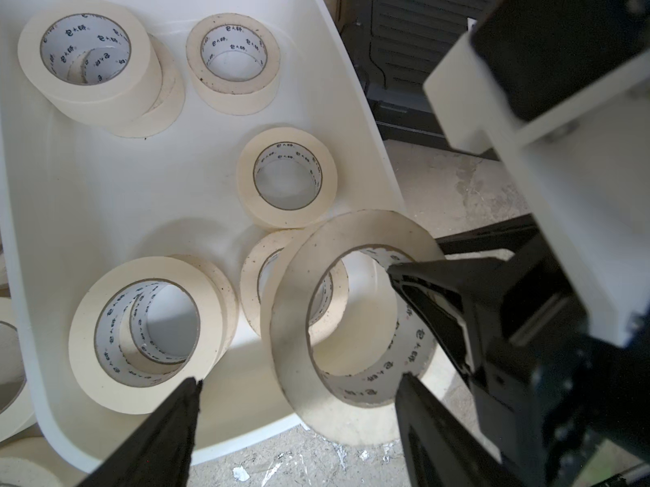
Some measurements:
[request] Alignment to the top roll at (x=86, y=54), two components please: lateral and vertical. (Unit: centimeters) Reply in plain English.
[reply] Shift it 24.4 cm to the left and 12.3 cm up.
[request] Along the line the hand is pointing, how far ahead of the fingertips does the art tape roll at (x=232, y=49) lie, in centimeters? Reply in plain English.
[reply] About 38.5 cm, forward only.
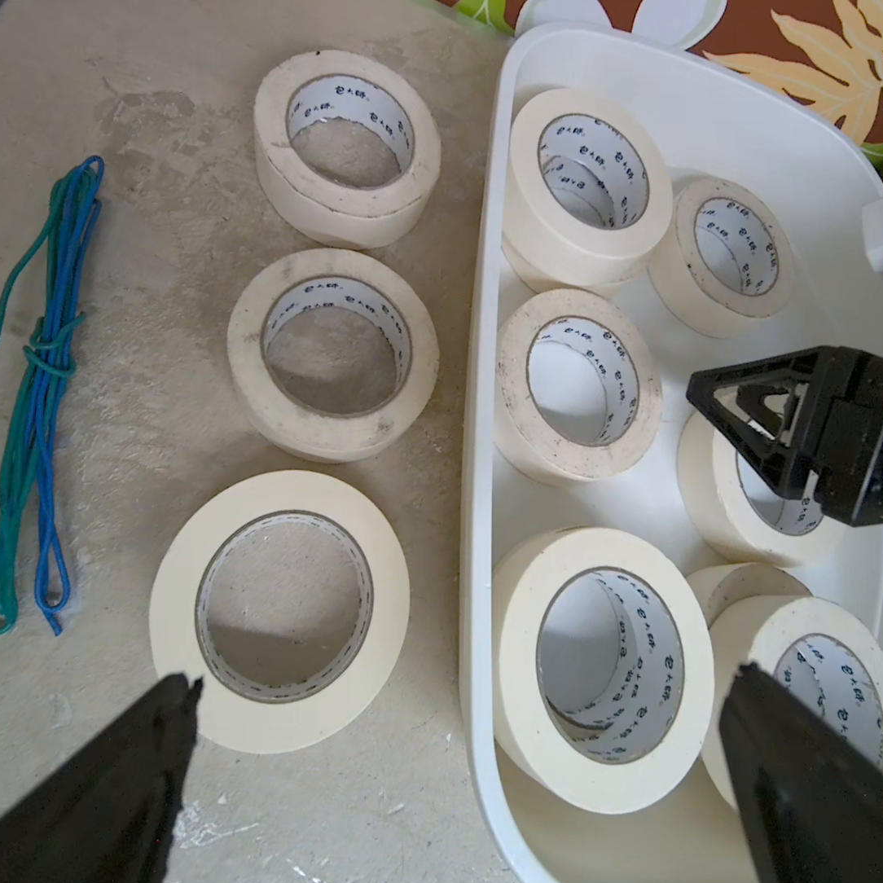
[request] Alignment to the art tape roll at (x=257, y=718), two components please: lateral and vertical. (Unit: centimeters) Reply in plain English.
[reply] Shift it 9.4 cm to the left and 14.0 cm down.
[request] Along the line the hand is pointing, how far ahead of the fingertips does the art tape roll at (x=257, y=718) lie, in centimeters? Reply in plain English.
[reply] About 9.3 cm, forward only.
